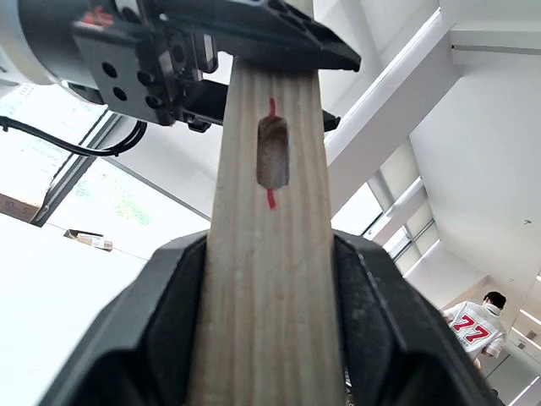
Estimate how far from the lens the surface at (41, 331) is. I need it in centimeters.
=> 35.1 cm
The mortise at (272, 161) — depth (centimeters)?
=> 10.4 cm
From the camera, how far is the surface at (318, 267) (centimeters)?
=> 8.0 cm
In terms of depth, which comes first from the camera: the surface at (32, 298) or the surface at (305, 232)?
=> the surface at (305, 232)
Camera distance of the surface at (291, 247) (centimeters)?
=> 8.3 cm
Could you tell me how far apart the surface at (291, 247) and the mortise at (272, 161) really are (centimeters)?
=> 3.9 cm
